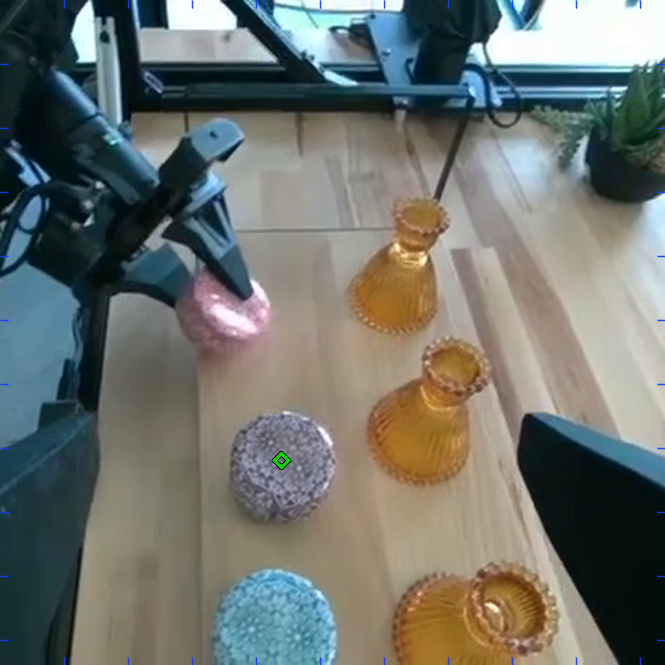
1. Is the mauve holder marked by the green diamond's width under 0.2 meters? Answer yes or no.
Yes
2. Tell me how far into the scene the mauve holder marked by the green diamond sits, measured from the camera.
0.353 meters
